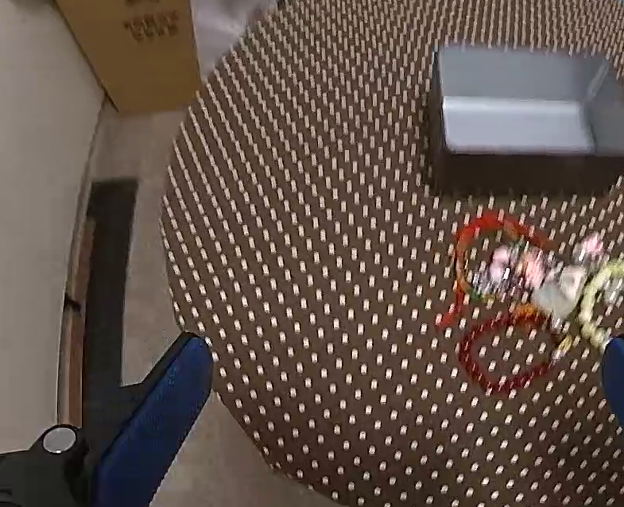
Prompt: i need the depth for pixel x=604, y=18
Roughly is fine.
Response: Estimated at 40 centimetres.

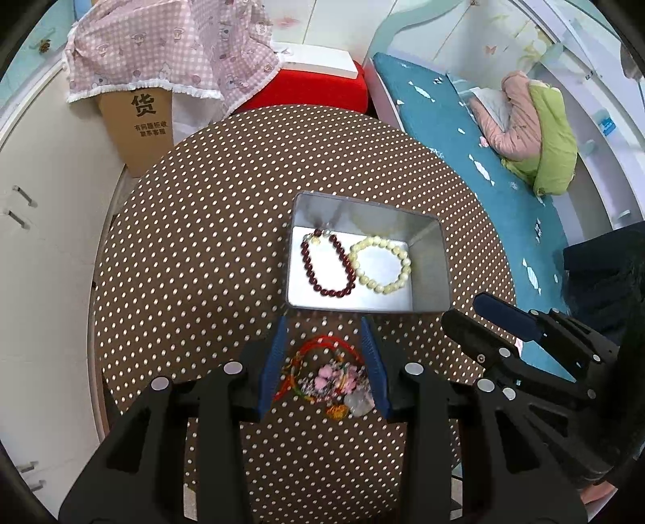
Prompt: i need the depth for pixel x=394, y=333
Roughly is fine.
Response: Estimated at 24 centimetres.

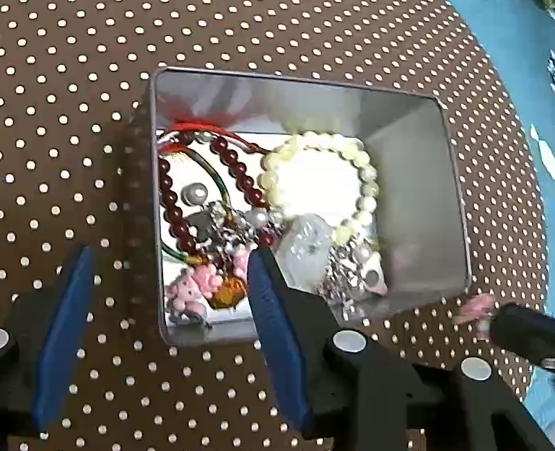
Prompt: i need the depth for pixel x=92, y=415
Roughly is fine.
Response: Estimated at 16 centimetres.

